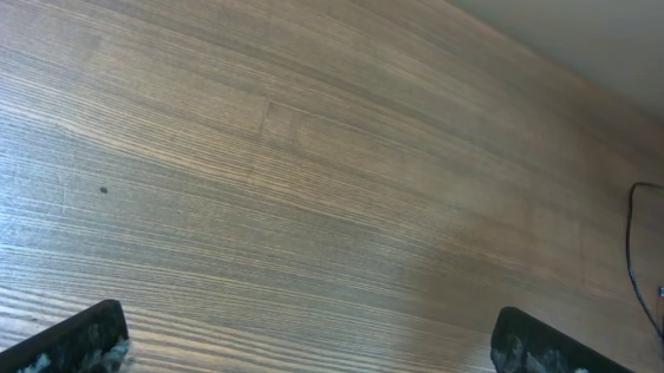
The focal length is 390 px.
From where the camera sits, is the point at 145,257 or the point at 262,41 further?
the point at 262,41

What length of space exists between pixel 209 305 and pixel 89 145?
0.166 m

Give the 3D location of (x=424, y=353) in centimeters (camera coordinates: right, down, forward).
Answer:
(9.4, 17.0, 39.2)

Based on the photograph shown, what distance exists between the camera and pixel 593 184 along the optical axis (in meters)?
0.618

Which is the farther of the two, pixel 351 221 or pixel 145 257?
pixel 351 221

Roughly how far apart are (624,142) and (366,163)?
55.5 centimetres

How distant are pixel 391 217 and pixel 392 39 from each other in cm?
24.6

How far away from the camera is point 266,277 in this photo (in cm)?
34.2

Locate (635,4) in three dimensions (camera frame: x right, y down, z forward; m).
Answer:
(0.444, -0.268, 0.577)

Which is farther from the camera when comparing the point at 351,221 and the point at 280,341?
the point at 351,221

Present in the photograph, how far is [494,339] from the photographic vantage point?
0.098 metres

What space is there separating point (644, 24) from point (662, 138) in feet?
0.913

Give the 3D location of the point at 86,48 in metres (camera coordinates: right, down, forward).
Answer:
(-0.219, -0.123, 0.330)

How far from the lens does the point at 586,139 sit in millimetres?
648

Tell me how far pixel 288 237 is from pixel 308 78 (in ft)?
0.602

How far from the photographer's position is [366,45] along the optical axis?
0.486 metres

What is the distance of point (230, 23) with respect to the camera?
0.406 m

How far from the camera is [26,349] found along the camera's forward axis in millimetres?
63

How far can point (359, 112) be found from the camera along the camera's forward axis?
44.8 cm

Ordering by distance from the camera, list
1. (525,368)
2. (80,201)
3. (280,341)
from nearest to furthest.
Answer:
(525,368), (80,201), (280,341)

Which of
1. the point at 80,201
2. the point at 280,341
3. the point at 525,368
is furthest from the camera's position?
the point at 280,341

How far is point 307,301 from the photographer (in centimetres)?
35.3

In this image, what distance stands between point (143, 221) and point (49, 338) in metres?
0.264
